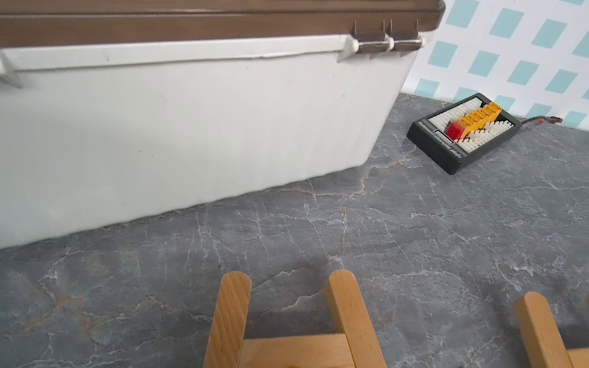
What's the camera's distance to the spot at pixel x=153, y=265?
22.7 cm
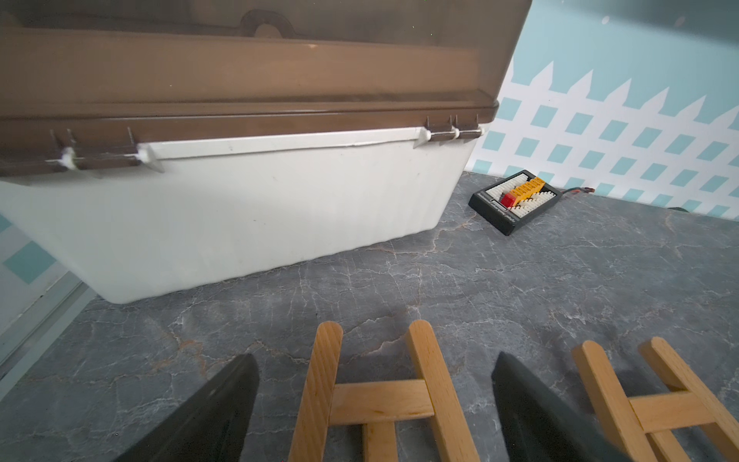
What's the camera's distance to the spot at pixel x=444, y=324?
23.2 cm
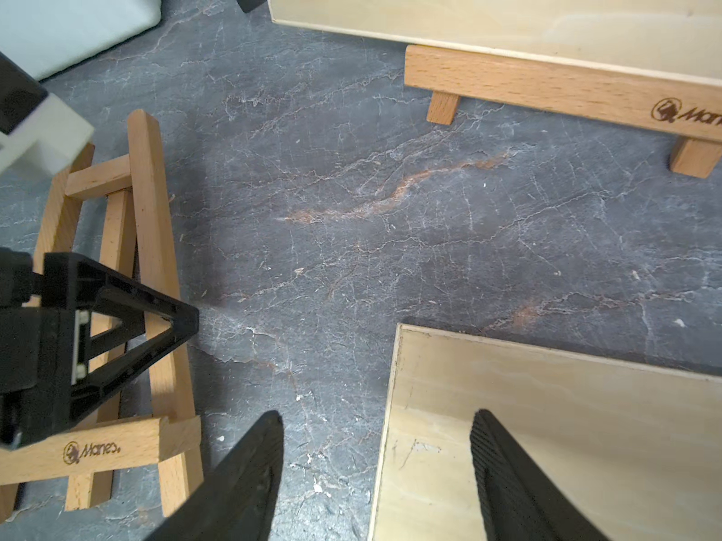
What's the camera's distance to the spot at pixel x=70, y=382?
12.8 cm
